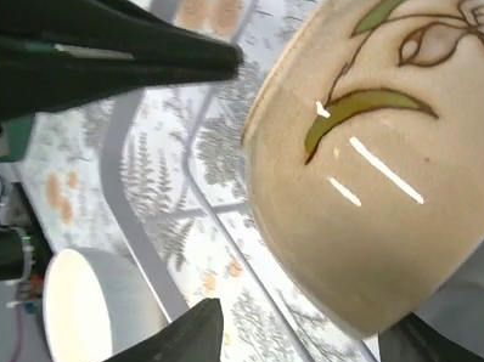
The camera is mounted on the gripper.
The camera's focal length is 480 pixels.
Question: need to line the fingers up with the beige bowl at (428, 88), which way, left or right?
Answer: Confirmed: right.

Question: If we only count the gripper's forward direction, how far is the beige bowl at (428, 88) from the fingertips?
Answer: Something like 0.4 inches.

